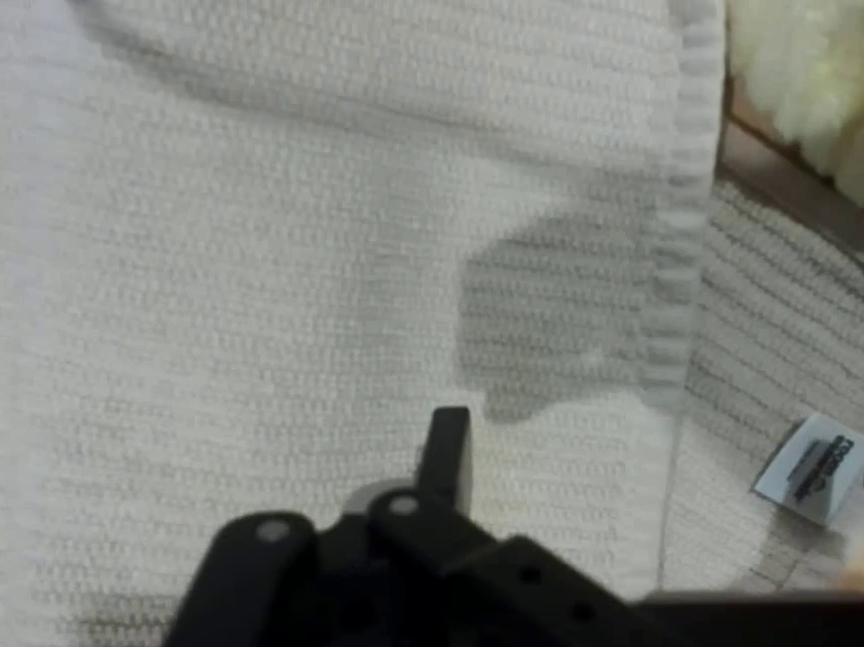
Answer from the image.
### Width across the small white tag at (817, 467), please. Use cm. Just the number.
2.0

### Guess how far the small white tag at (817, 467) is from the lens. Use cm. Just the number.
18.6

